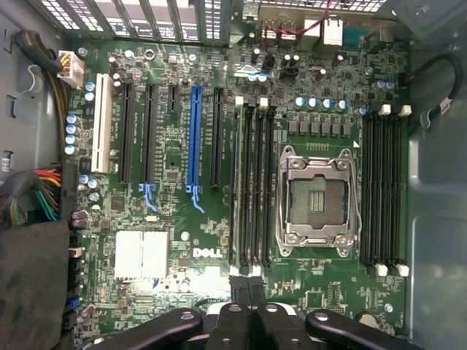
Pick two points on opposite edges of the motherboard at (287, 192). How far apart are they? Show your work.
True size ~ 30.6 cm
Opposite edges: (79, 191), (405, 194)
Size in the image = sqrt((405 - 79)**2 + (194 - 191)**2) = 326 px
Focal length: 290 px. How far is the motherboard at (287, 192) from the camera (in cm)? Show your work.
Distance = focal length * true size / size in the image = 290 * 30.6 / 326 = 27.2 cm
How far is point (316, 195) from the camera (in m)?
0.270
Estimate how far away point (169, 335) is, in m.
0.089
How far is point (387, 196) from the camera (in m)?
0.274
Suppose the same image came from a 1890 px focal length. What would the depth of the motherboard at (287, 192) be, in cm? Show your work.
Distance = focal length * true size / size in the image = 1890 * 30.6 / 326 = 177.4 cm
